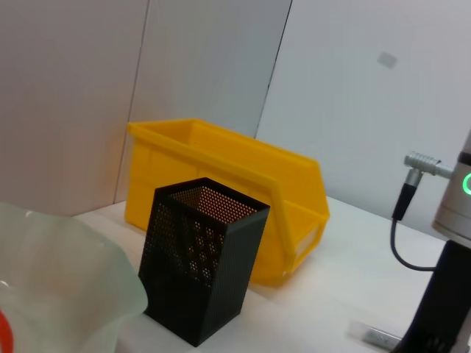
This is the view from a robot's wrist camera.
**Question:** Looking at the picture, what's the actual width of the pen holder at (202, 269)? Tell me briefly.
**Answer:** Roughly 3.8 in.

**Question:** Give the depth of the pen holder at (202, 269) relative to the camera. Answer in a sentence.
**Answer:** The depth is 13.5 in.

